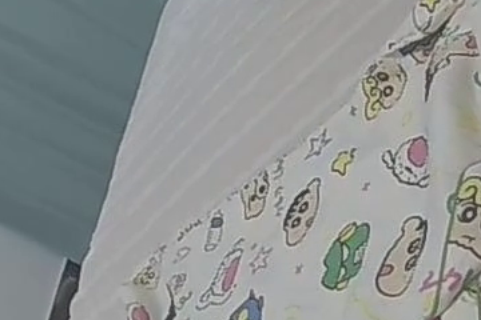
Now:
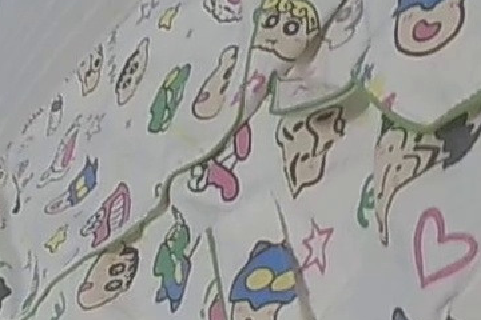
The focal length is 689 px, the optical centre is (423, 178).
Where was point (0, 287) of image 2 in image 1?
out of view
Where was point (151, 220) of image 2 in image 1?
out of view
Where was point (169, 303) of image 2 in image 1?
out of view
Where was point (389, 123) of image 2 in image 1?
out of view
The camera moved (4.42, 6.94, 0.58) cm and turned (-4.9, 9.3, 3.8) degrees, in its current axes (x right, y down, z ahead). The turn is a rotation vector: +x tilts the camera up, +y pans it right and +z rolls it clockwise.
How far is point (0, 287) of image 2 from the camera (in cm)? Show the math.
Same point in image 1: out of view, so can't triangulate
Depth by eye ~ 47.2 cm
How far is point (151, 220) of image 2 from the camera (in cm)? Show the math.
Same point in image 1: out of view, so can't triangulate
Depth by eye ~ 37.2 cm
